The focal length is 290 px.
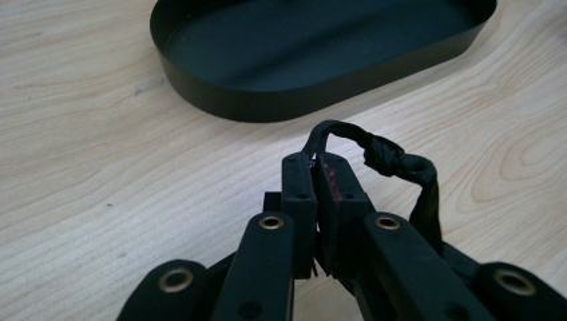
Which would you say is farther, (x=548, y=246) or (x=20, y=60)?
(x=20, y=60)

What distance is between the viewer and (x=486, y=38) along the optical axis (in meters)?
0.265

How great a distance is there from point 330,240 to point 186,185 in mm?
113

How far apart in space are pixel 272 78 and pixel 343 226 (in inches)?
6.35

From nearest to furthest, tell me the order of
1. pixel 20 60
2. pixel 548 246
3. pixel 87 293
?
1. pixel 87 293
2. pixel 548 246
3. pixel 20 60

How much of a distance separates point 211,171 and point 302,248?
4.27 inches

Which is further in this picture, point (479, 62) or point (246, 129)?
point (479, 62)

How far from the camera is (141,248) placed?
149 millimetres

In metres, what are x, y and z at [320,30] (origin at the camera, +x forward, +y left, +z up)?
(0.251, -0.032, 0.114)

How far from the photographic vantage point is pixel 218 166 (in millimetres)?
177

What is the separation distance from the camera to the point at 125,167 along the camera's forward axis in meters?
0.173

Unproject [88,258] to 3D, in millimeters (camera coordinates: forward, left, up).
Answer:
(144, 98, -49)

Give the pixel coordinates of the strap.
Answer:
(384,157)

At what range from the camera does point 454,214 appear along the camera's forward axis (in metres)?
0.169

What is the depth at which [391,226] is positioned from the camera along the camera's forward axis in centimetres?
7.1

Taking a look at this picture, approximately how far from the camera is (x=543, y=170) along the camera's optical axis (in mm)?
190

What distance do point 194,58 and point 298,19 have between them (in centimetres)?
10.1

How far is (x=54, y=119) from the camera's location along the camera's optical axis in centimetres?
18.8
